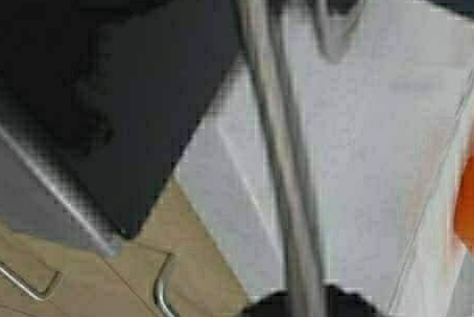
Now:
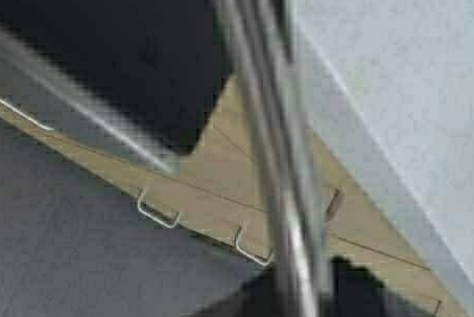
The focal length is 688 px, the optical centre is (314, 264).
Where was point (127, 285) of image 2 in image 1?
out of view
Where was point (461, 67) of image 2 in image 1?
[341, 203]
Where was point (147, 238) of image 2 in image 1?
out of view
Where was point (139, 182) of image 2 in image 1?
out of view
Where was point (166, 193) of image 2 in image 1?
out of view
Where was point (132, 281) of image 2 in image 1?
out of view
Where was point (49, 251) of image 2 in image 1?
out of view
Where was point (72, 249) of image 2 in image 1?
out of view
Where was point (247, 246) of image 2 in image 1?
out of view
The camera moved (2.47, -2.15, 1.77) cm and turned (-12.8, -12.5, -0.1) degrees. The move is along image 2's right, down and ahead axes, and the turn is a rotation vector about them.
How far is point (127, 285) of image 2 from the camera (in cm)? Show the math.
Match in image 1: out of view, so can't triangulate
Estimated depth ≈ 134.2 cm
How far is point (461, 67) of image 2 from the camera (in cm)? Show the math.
Match in image 1: (341, 203)
Lens distortion: small
Without the rotation = (341, 203) rotated by (12.8, 12.5, 0.1) degrees = (501, 37)
Parallax in x = 501 − 461 = 40 px
Pixels from centre = 501 − 314 = 187 px
Depth = (focal length × move right − pixels from centre × move ahead) ÷ parallax = (688 × 2.47 − 187 × 1.77) ÷ 40 = (1699.36 − 330.99) ÷ 40 = 1368.37 ÷ 40 = 34.2 cm
